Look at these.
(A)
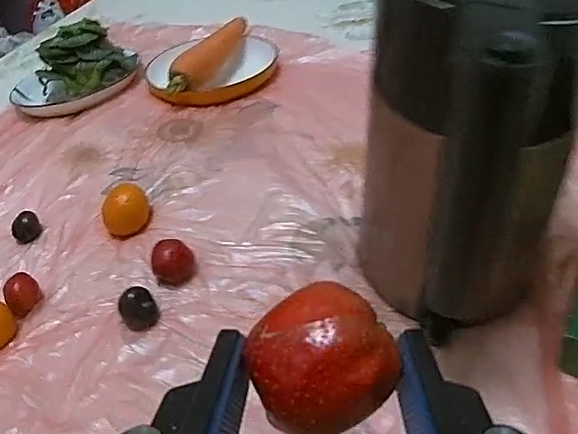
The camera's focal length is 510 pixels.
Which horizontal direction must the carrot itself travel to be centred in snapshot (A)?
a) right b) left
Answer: a
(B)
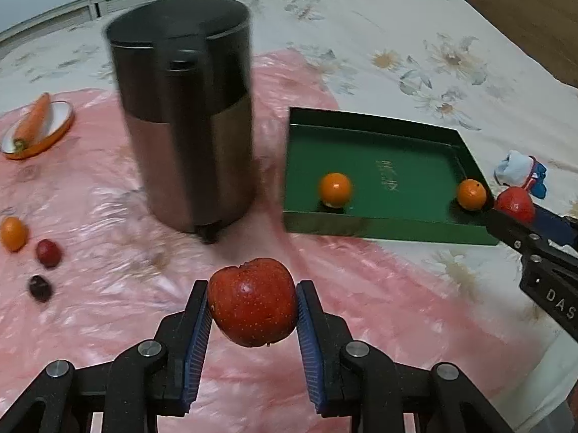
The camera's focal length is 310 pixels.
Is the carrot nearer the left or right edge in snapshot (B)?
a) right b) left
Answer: b
